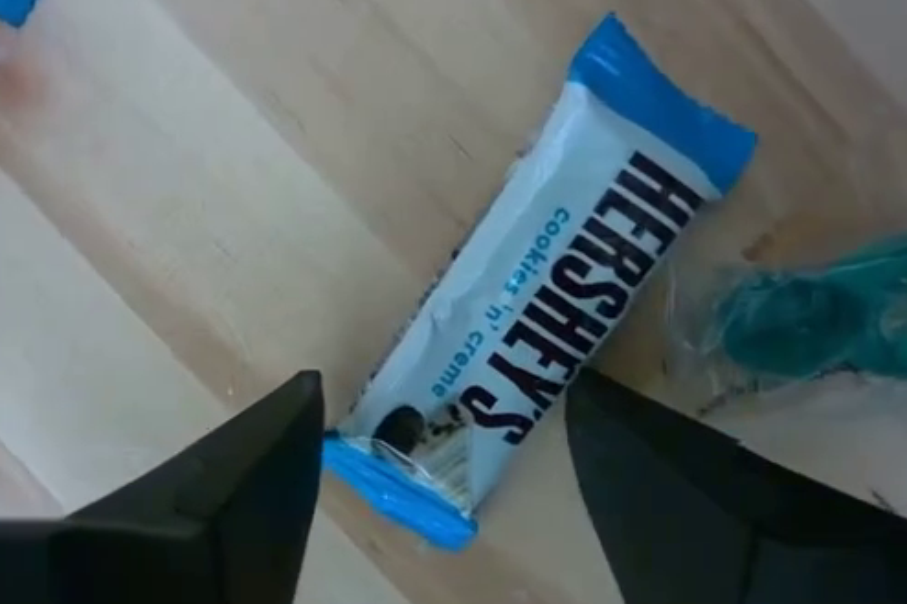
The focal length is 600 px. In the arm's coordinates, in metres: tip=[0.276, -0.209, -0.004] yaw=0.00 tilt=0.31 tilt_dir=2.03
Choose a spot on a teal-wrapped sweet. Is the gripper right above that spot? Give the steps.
Teal-wrapped sweet: at (847, 325)
Going straight down, the gripper lands at: (447, 395)
Error right in the image ≈ 0.064 m
Error up in the image ≈ 0.014 m
Image right, in the arm's axes = (cos(yaw), sin(yaw)) = (cos(0.00), sin(0.00)) = (1.000, 0.000)
Image up, in the arm's axes = (-sin(yaw), cos(yaw)) = (0.000, 1.000)
Move = error right · image right + error up · image up = 0.064 · (1.000, 0.000) + 0.014 · (0.000, 1.000) = (0.064, 0.014) m
New position = tip + move = (0.276, -0.209) + (0.064, 0.014) = (0.340, -0.195) m
Length of the move = √(0.064² + 0.014²) = 0.066 m
Lined up (within 0.02 m)? 0.066 ≥ 0.02, so no
